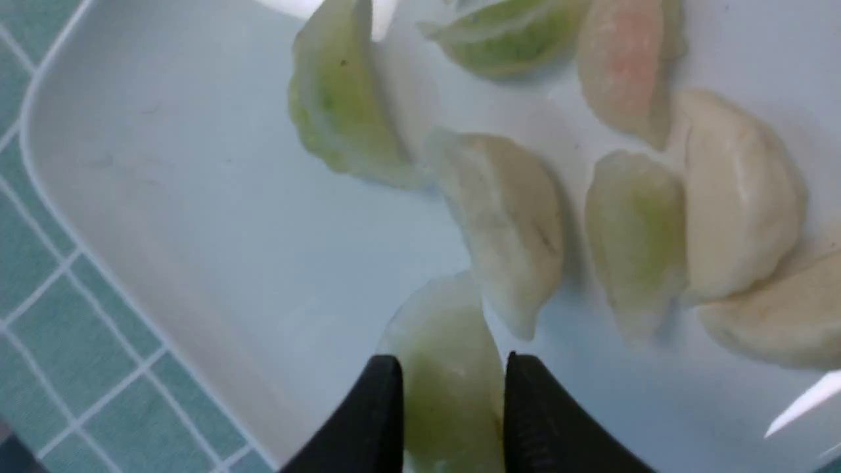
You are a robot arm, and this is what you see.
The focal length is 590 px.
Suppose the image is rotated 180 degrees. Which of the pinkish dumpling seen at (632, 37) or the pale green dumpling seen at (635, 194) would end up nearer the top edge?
the pale green dumpling
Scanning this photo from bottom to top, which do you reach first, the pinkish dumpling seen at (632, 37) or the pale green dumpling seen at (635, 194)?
the pale green dumpling
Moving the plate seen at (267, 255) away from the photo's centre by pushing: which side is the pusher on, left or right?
right
